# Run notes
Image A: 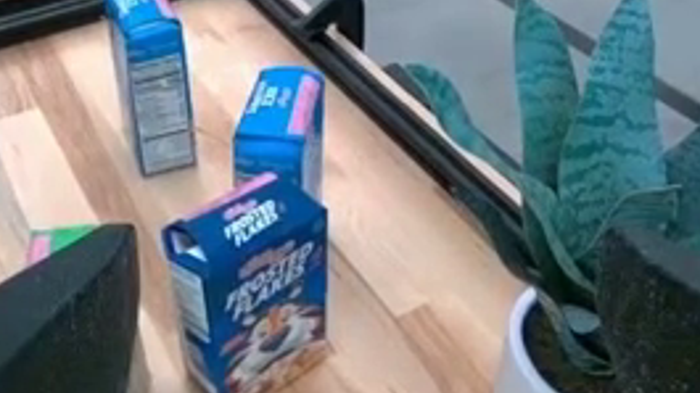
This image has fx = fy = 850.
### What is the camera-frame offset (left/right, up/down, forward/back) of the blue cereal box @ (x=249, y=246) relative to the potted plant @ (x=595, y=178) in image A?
16.1 cm to the left, then 3.4 cm down, then 1.5 cm forward

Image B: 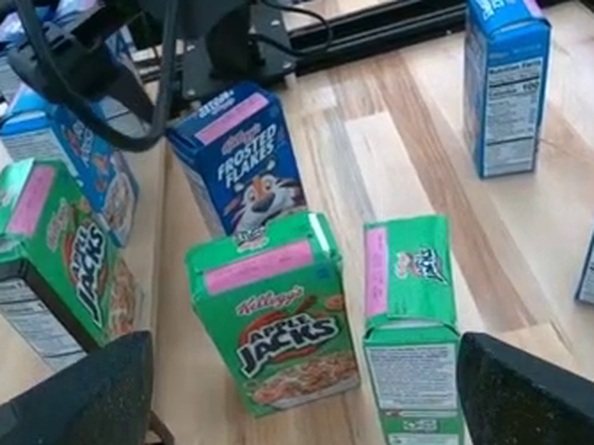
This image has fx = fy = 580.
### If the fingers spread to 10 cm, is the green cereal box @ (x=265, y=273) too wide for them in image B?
no

